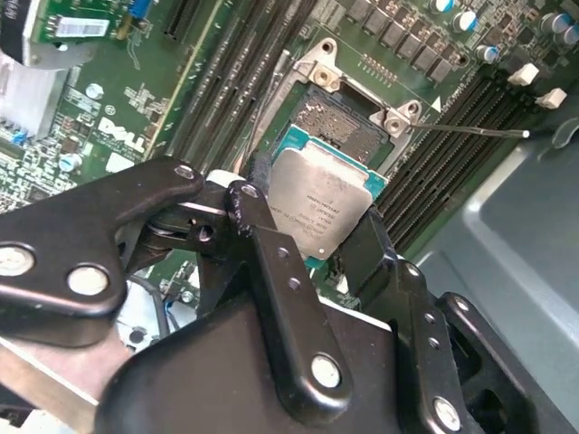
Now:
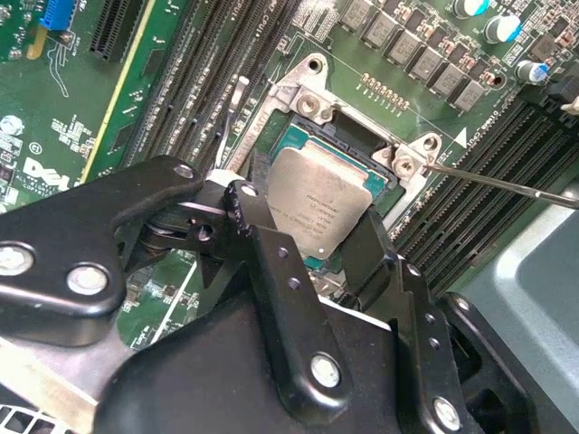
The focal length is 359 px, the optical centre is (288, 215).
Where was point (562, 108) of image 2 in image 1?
[508, 79]
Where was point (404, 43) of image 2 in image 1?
[393, 31]
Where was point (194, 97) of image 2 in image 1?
[236, 70]
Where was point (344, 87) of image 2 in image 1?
[348, 64]
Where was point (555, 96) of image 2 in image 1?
[502, 70]
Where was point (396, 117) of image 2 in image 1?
[387, 88]
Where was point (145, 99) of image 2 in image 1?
[201, 70]
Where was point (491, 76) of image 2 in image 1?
[457, 56]
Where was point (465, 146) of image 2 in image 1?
[439, 110]
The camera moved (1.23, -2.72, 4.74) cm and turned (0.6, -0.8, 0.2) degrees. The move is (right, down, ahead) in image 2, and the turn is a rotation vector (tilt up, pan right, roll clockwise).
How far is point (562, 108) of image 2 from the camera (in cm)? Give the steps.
Same point in image 1: (508, 79)
Lens distortion: small
Corrected for the turn = (508, 79) rotated by (-0.6, 0.8, -0.2) degrees = (514, 81)
Parallax in x = 514 − 562 = -48 px
Pixels from centre = 514 − 288 = 226 px
Depth = (focal length × move right − pixels from centre × move ahead) / parallax = (359 × 1.23 − 226 × 4.74) / (-48) = (441.57 − 1071.24) / (-48) = -629.67 / (-48) = 13.1 cm
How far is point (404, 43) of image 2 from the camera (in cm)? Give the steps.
Same point in image 1: (393, 31)
Lens distortion: small
Corrected for the turn = (393, 31) rotated by (-0.6, 0.8, -0.2) degrees = (397, 35)
Parallax in y = 35 − 43 = -8 px, too small to triangulate
Estimated depth ≈ 12.6 cm
